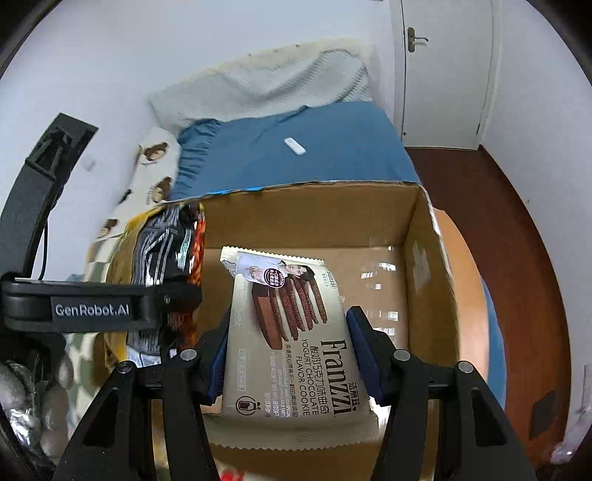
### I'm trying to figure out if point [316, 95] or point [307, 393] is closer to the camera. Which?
Point [307, 393]

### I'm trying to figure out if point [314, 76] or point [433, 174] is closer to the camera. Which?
Point [314, 76]

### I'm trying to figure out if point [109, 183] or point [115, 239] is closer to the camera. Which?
Point [115, 239]

